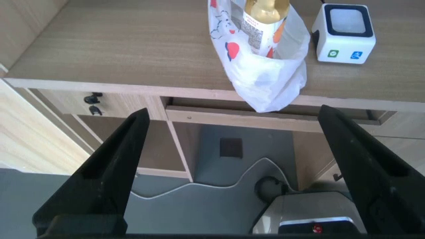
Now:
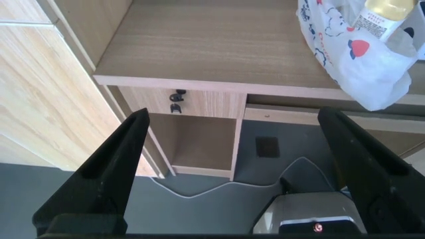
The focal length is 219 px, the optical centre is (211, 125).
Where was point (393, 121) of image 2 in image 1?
[309, 122]
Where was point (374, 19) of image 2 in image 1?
[251, 22]
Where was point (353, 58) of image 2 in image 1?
[230, 60]
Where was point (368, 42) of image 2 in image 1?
[238, 44]
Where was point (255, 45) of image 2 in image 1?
[170, 48]
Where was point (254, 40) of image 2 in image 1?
[171, 43]
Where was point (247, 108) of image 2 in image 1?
[167, 110]
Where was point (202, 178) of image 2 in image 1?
[162, 179]
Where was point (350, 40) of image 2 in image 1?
[226, 43]
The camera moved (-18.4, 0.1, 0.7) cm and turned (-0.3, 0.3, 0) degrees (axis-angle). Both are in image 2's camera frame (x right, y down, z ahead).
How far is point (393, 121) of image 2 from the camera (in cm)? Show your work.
In image 1: (309, 122)
Lens distortion: small
With the camera's turn undone = (309, 122) rotated by (0.3, -0.3, 0) degrees = (308, 121)
Disparity in x = 308 - 393 = -85 px
Pixels from centre = 308 - 211 = 97 px
Depth = (focal length * move right - pixels from centre * move ahead) / disparity = (219 * (-18.4) - 97 * 0.7) / (-85) = (-4029.6 - 67.9) / (-85) = -4097.5 / (-85) = 48.2 cm
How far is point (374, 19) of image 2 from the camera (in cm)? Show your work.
In image 1: (251, 22)
Lens distortion: small
With the camera's turn undone = (251, 22) rotated by (0.3, -0.3, 0) degrees = (250, 21)
Disparity in x = 250 - 374 = -124 px
Pixels from centre = 250 - 211 = 39 px
Depth = (focal length * move right - pixels from centre * move ahead) / disparity = (219 * (-18.4) - 39 * 0.7) / (-124) = (-4029.6 - 27.3) / (-124) = -4056.9 / (-124) = 32.7 cm
